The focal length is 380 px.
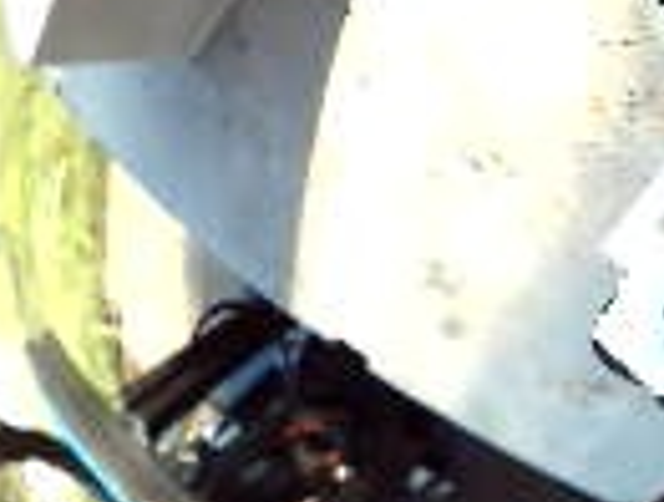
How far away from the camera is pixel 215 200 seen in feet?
1.354

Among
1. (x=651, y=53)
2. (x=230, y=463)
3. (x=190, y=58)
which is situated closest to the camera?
(x=651, y=53)

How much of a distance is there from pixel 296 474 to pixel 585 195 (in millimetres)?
548

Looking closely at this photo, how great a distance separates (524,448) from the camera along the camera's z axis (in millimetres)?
317

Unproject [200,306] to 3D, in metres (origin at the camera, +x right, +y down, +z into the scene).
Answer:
(-0.496, 0.199, 1.500)

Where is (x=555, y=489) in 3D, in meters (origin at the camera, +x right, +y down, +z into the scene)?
(0.603, 0.746, 0.920)

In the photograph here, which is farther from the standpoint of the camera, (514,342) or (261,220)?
(261,220)

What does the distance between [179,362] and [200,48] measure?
1.023 ft

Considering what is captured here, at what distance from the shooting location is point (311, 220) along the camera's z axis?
0.347 metres

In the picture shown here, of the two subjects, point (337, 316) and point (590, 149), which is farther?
point (337, 316)

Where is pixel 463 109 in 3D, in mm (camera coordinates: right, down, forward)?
(81, -95, 238)

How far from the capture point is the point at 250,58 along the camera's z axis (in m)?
0.327

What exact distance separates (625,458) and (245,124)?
0.463 meters

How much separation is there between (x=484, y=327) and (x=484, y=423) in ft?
0.374

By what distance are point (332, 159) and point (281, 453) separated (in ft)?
1.426

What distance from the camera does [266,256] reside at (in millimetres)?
398

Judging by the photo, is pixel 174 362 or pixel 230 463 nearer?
pixel 174 362

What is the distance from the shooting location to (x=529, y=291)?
0.255 metres

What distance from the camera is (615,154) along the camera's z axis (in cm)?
18.9

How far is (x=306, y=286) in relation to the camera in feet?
1.254

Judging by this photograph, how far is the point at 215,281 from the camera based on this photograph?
1391 millimetres

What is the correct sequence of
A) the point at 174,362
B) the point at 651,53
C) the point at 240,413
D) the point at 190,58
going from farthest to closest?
the point at 240,413
the point at 174,362
the point at 190,58
the point at 651,53

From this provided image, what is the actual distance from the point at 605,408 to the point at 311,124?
0.338 m
